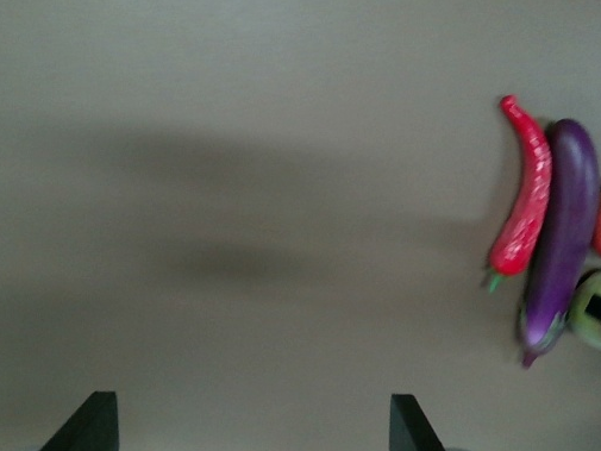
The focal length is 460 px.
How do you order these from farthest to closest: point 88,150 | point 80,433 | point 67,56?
1. point 88,150
2. point 67,56
3. point 80,433

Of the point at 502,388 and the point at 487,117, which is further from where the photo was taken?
the point at 502,388

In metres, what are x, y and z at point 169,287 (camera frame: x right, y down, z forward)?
(-0.111, 0.053, 0.387)

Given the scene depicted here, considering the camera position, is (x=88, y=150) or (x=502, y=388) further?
(x=502, y=388)

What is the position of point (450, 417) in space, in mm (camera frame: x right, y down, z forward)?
(158, 203, 490)

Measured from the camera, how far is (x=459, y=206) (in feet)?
1.369

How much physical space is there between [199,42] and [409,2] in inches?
6.39

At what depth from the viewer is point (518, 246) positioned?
16.33 inches

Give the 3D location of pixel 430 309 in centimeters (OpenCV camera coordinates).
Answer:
(12.4, 8.1, 44.4)

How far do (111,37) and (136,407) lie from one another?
31.5cm

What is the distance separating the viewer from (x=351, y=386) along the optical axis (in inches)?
17.85

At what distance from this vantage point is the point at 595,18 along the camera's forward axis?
1.265 ft

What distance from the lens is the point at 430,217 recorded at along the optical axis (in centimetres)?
41.5

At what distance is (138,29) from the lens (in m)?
0.323

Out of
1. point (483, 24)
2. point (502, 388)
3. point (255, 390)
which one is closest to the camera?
point (483, 24)

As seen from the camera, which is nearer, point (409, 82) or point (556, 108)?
point (409, 82)

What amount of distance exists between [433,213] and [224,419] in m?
0.275

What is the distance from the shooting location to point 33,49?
0.315 meters

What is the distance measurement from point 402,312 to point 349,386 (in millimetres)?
91

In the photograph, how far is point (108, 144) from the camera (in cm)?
34.3

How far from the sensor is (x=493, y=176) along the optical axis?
414mm

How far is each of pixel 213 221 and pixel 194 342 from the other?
113 millimetres

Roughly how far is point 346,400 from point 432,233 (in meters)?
0.186
